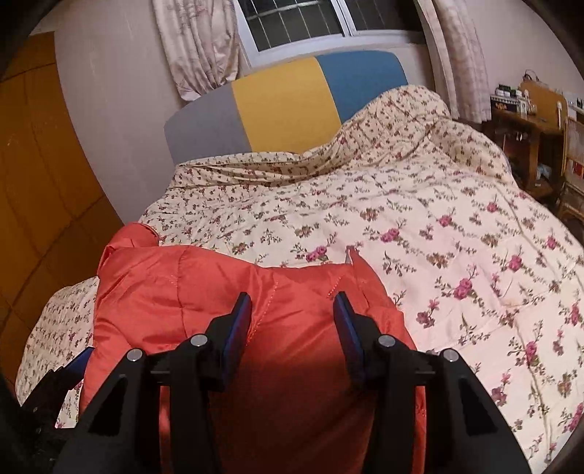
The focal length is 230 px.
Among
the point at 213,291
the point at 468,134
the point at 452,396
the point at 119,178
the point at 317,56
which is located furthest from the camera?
the point at 119,178

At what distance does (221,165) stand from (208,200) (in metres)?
0.154

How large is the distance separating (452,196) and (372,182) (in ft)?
0.765

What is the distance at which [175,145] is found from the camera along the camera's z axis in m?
0.868

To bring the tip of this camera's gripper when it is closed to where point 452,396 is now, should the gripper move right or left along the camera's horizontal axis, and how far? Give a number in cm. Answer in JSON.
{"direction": "right", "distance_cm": 4.9}

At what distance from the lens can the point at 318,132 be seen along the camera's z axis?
31.83 inches

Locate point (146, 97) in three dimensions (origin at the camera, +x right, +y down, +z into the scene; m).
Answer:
(-0.881, -0.888, 0.923)

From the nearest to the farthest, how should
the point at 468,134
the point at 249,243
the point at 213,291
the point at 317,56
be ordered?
1. the point at 213,291
2. the point at 249,243
3. the point at 468,134
4. the point at 317,56

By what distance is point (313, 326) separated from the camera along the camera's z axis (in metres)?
0.113

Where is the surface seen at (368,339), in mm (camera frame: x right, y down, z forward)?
(30, 36, 78)

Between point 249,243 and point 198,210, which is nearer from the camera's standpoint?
point 249,243

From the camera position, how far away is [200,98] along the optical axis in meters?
0.807

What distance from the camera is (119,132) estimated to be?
1.035 meters

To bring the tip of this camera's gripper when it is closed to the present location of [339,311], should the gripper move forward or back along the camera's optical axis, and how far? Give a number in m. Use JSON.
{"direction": "back", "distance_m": 0.026}

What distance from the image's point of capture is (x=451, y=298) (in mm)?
178

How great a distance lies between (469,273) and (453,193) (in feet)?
0.566

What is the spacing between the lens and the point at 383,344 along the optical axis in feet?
0.233

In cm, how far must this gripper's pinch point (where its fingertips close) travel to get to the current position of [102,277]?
15.5

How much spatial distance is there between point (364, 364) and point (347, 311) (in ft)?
0.106

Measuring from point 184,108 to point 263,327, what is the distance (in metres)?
1.101

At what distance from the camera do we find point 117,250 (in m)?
0.158

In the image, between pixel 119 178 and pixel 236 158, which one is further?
pixel 119 178

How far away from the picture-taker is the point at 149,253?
13.6cm

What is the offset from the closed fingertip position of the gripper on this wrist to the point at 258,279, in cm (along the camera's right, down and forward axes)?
(-2.2, -1.6, 0.5)

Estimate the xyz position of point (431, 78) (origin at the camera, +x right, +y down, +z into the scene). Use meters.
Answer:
(0.798, -0.954, 0.828)

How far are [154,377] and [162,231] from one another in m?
0.681

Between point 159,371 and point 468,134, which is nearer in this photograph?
point 159,371
